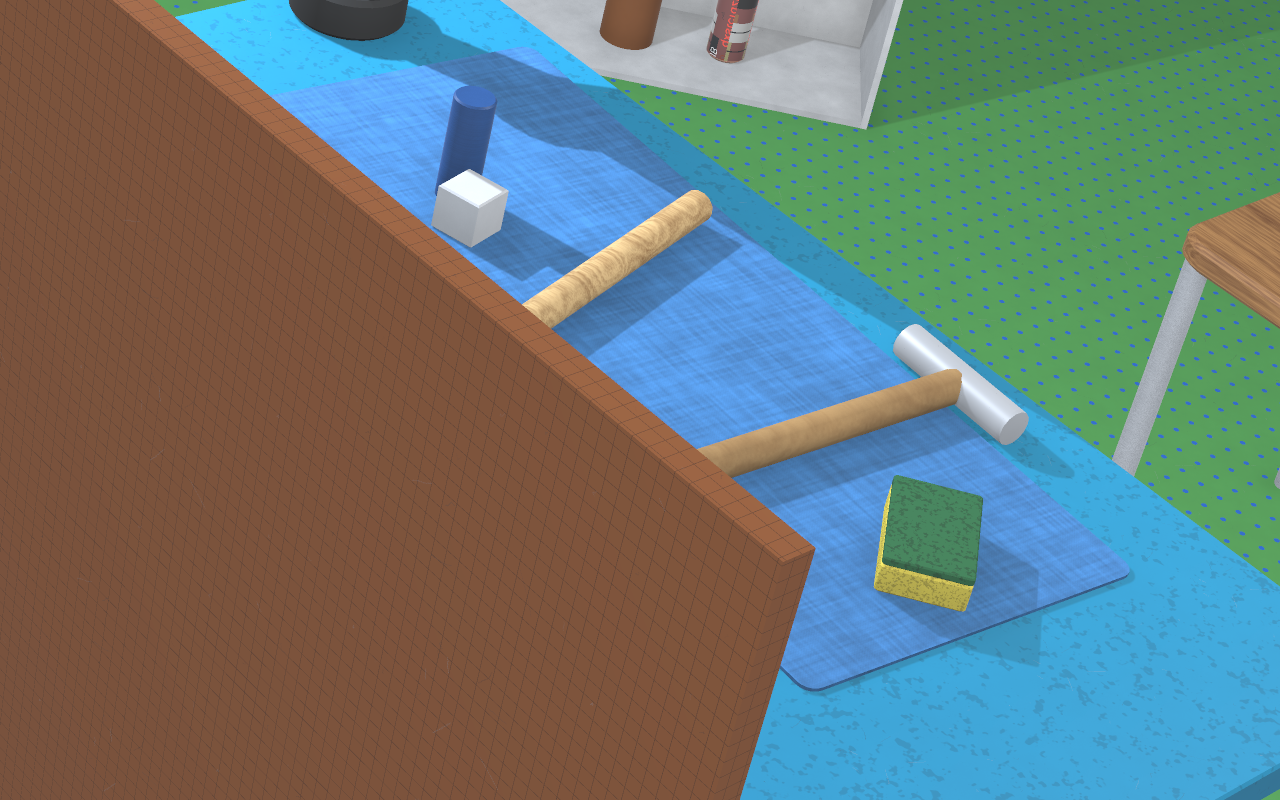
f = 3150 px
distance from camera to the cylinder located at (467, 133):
220 cm
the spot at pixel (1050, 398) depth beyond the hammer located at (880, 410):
165 cm
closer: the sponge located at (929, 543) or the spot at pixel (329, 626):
the spot at pixel (329, 626)
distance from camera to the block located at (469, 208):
218 cm
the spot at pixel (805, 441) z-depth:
207 cm
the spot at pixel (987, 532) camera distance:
205 cm
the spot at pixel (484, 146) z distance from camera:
222 cm
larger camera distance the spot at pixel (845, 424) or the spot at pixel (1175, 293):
the spot at pixel (1175, 293)
